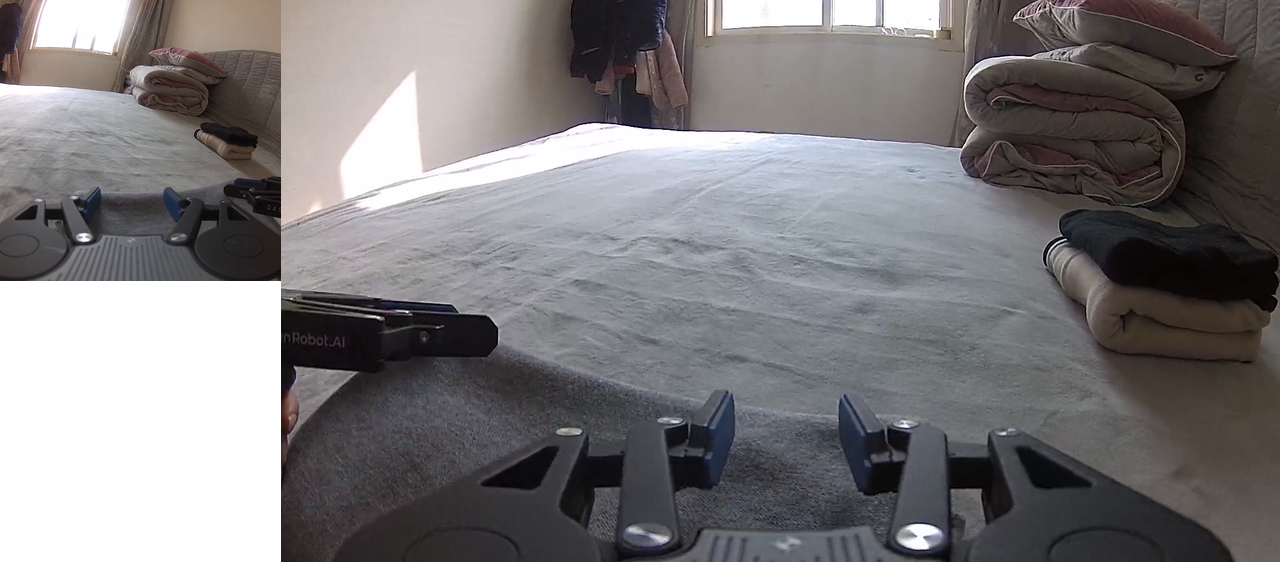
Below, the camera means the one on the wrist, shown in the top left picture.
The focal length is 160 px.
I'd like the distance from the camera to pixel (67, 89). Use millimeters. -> 1119 mm
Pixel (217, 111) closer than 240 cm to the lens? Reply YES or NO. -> YES
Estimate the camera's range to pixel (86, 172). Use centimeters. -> 24 cm
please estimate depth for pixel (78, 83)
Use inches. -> 86 in
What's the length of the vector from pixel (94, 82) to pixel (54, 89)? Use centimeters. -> 134 cm
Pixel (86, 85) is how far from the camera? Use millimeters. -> 2229 mm
